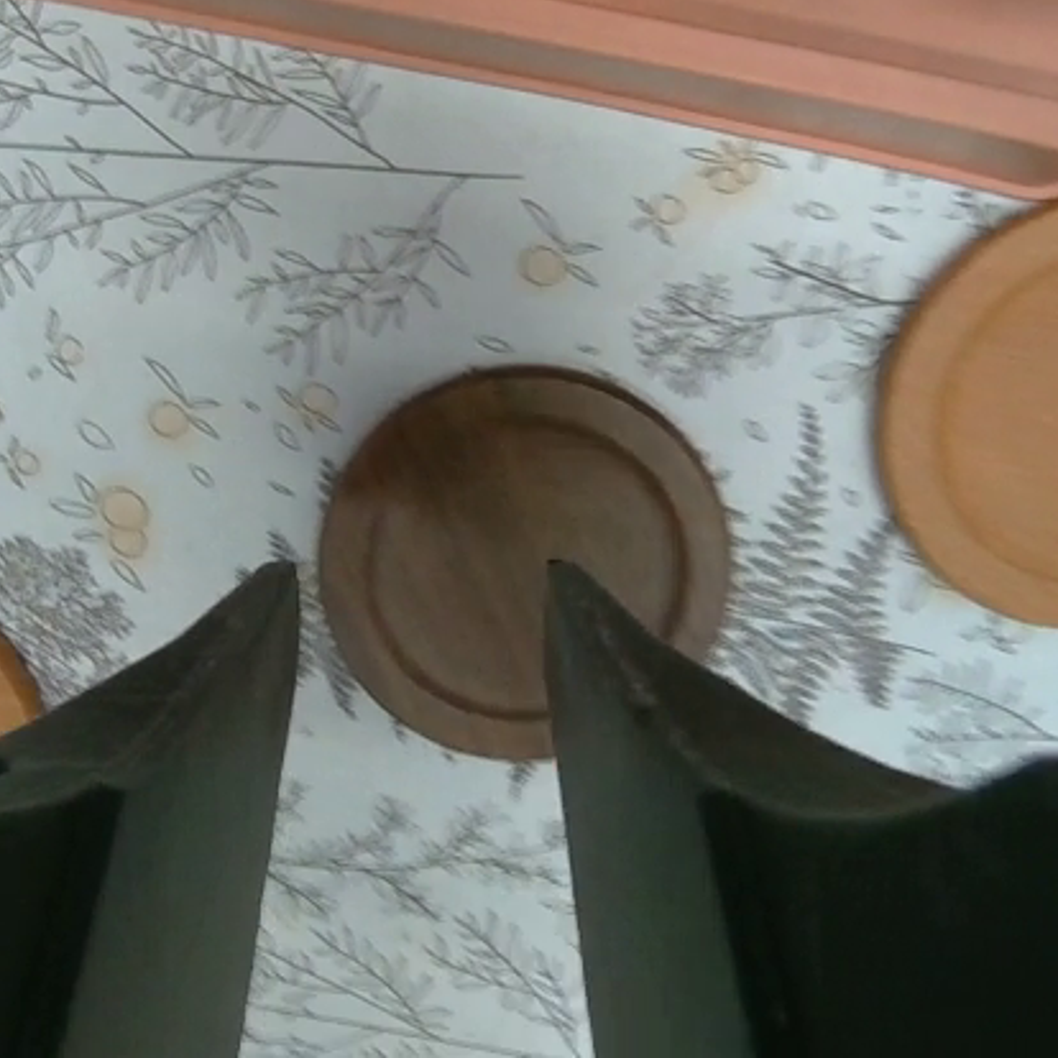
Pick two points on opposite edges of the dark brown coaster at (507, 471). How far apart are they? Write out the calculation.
Actual size ~ 8.8 cm
Edges: (350, 661), (685, 445)
Size in pixels = sqrt((685 - 350)**2 + (661 - 445)**2) = 399 px
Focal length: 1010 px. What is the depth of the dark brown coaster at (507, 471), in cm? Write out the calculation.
Depth = focal length * actual size / size in pixels = 1010 * 8.8 / 399 = 22.3 cm
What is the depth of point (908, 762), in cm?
22.7
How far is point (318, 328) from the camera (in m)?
0.215
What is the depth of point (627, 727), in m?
0.095
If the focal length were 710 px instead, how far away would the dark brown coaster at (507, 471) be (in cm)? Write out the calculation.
Depth = focal length * actual size / size in pixels = 710 * 8.8 / 399 = 15.7 cm
